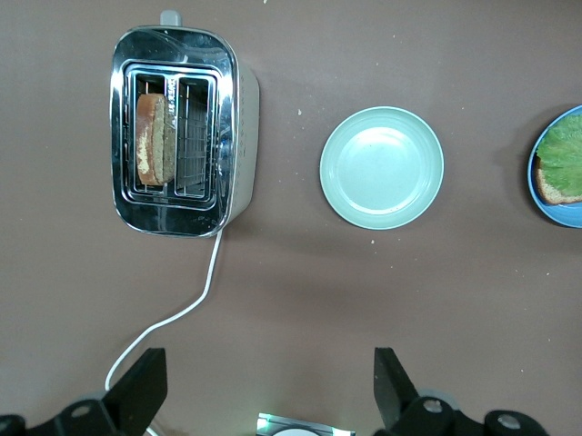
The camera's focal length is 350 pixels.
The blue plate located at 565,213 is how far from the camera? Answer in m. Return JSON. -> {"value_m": 0.577}
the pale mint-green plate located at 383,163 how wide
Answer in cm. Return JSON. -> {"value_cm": 19.7}
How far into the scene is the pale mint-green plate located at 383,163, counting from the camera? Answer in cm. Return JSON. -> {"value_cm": 58.3}
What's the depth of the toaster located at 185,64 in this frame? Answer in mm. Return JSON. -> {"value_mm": 398}
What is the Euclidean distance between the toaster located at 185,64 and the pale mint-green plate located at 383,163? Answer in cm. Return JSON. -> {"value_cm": 33.9}
